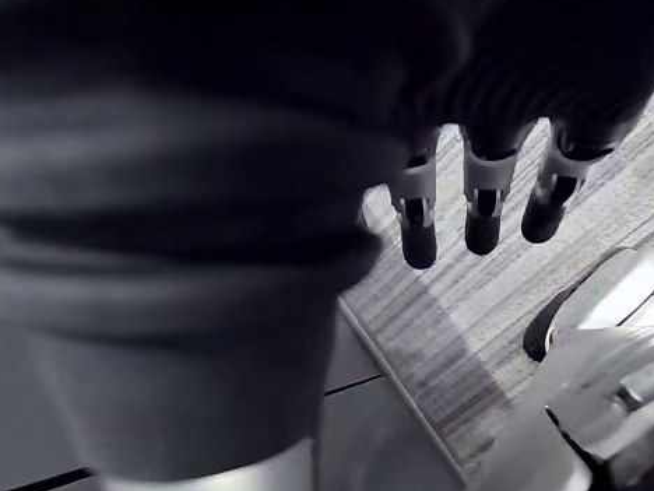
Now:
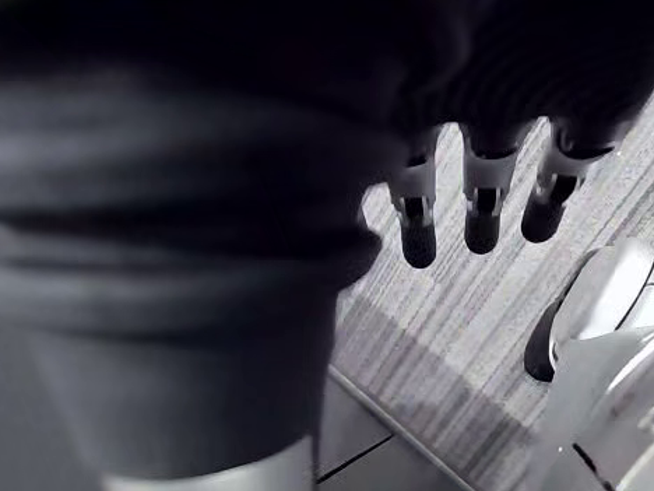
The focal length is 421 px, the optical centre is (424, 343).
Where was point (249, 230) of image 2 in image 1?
on the gripper
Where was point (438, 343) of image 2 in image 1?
[447, 298]
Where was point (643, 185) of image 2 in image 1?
out of view
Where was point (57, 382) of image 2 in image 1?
on the gripper
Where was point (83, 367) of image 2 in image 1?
on the gripper
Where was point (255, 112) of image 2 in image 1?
on the gripper
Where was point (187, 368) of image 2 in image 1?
on the gripper
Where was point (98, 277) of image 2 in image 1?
on the gripper
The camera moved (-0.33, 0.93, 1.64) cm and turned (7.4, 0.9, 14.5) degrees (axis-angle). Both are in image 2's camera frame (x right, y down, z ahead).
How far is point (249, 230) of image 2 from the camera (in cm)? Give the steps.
Match in image 1: it moves with the camera, so can't triangulate
Depth ~ 5.0 cm
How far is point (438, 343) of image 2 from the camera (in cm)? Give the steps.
Match in image 1: (447, 298)
Lens distortion: small
With the camera's turn undone = (447, 298) rotated by (-7.4, -0.9, -14.5) degrees = (435, 349)
Parallax in y = 349 - 343 = 6 px, too small to triangulate
Depth ~ 62.7 cm
